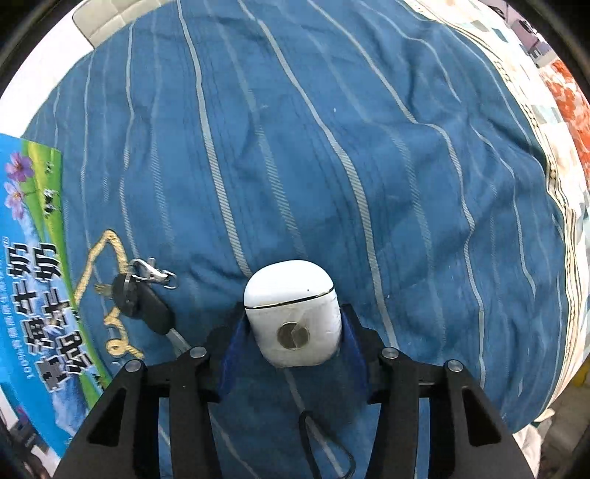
Next, the distance between the spot at (x=341, y=113) and the spot at (x=190, y=110). Measure in millimetres. Roughly is fine. Digits only. Answer: 117
Length of the straight line joining the blue striped quilt at (x=332, y=147) and the spot at (x=361, y=273), in millimetres? Roughly is fine. Digits only. If it isn't there, say 'n/a'. Answer: 78
What's the z-distance of the spot at (x=252, y=428) from the camera, in millimetres? Roughly is fine. Digits only. Answer: 134
distance from camera to the white earbud case, in millimetres? Roughly is fine. Digits only. If it isn't there, say 'n/a'. Answer: 101
